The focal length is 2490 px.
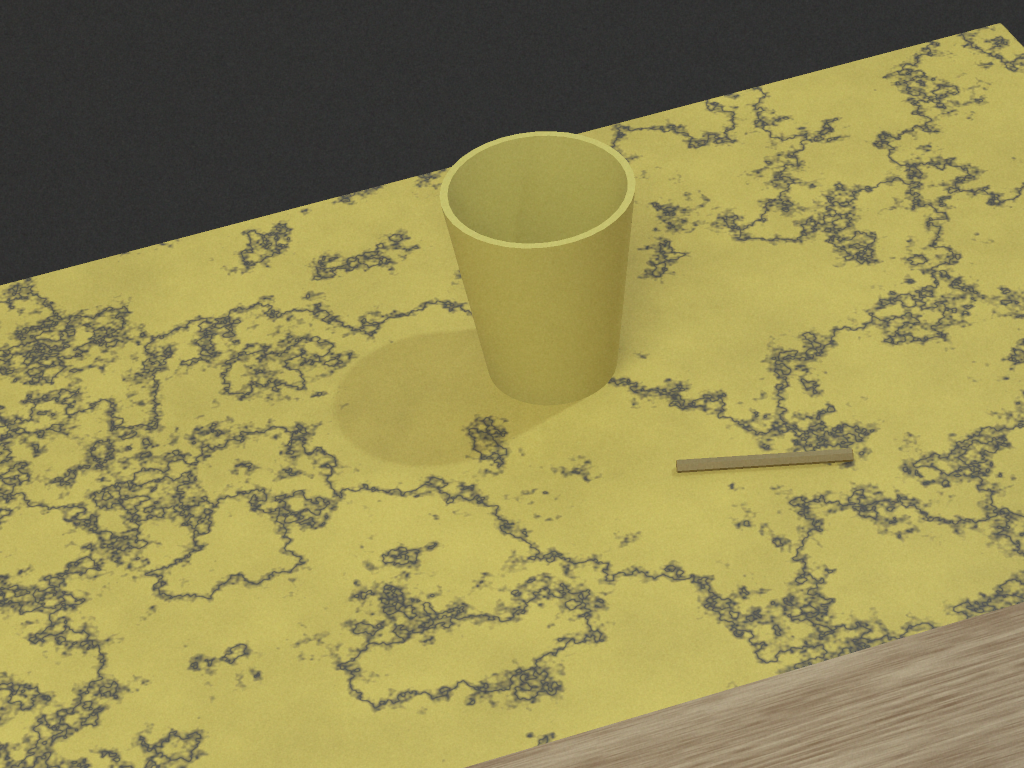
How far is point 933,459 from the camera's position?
0.95 m

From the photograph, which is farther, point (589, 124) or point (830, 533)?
point (589, 124)

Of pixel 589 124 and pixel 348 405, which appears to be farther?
pixel 589 124

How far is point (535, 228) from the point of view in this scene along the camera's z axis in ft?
3.30

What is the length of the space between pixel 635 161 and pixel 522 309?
0.18 metres

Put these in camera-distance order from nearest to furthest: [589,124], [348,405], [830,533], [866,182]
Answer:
[830,533] < [348,405] < [866,182] < [589,124]

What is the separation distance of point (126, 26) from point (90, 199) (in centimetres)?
34.8

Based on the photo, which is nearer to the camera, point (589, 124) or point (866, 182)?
point (866, 182)

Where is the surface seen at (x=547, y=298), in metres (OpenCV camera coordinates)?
(0.014, -0.033, 0.948)

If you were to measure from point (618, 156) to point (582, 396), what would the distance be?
0.321 feet

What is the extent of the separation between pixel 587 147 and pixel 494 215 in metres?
0.05

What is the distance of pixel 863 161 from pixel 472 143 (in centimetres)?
166.9

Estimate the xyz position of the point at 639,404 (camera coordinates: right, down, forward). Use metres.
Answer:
(0.051, 0.008, 0.990)

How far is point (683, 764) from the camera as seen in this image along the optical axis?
0.85m

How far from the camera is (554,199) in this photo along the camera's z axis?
1.00 meters

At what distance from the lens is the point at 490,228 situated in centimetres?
99.6

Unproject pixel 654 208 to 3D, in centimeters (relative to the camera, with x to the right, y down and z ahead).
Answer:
(6.2, -7.7, 108.7)

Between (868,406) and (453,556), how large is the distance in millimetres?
177

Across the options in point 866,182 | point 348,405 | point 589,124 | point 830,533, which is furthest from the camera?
point 589,124

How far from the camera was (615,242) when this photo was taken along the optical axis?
94.6 centimetres

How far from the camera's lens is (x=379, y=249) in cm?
108.0

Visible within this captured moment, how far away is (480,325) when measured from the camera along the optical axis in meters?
0.98

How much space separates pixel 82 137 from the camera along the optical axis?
281.8cm
